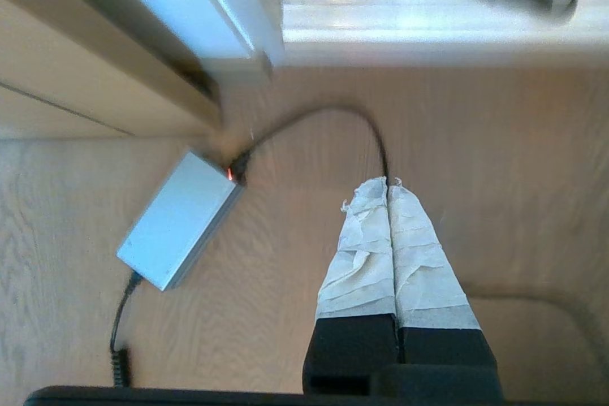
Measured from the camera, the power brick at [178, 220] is 59.2 centimeters away.
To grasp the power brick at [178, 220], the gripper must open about 11.0 centimeters.
